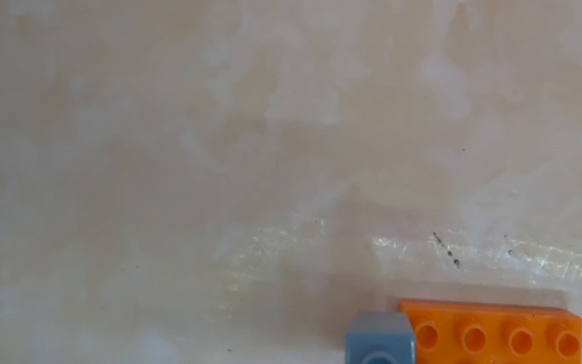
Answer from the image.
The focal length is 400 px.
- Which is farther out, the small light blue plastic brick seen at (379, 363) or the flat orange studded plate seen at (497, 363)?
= flat orange studded plate
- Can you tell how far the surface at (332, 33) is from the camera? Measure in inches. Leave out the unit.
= 5.8
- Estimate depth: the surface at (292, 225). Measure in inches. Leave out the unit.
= 5.8
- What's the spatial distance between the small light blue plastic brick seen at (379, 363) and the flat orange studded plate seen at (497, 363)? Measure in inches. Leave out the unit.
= 2.6
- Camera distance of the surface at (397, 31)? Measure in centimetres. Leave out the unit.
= 14.5
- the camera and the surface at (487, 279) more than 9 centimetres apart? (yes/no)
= Yes
